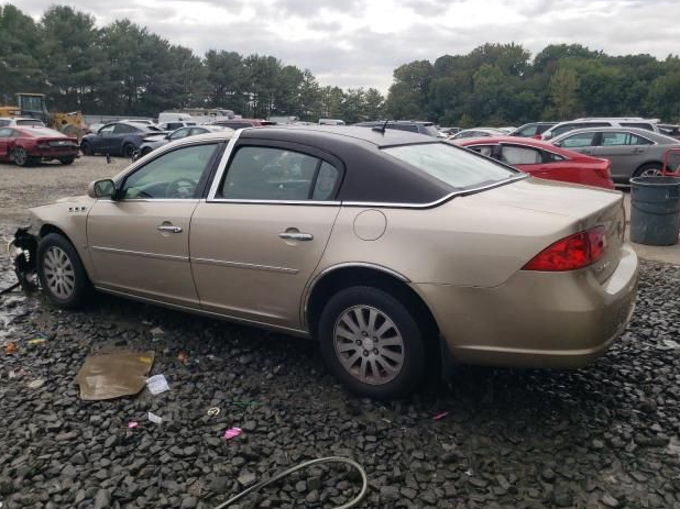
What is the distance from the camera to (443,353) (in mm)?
3249

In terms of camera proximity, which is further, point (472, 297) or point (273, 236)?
point (273, 236)

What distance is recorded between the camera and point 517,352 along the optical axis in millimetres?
3030

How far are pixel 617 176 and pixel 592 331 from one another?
11882 mm

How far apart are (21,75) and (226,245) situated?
202 ft

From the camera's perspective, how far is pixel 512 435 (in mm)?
3139

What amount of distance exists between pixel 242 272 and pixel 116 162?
2050cm

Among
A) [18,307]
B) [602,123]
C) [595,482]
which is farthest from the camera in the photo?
[602,123]

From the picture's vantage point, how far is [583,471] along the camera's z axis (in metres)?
2.83

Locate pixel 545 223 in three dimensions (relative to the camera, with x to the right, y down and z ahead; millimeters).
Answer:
(1037, -156, 2964)

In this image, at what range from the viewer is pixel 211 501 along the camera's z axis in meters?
2.66

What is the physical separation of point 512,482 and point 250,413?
1477 mm

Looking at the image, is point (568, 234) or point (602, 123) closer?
point (568, 234)

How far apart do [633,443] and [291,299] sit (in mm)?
2041

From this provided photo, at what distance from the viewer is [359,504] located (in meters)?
2.62

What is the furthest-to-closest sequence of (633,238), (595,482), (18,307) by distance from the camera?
1. (633,238)
2. (18,307)
3. (595,482)

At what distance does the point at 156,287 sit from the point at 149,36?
75706 millimetres

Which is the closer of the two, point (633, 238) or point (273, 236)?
point (273, 236)

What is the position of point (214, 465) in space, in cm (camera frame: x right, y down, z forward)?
(-62, 105, 291)

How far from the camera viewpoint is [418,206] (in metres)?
3.26

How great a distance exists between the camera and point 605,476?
279cm

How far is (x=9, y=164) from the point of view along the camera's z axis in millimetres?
19892

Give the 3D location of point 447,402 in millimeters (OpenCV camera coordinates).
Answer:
(636, 880, 3481)
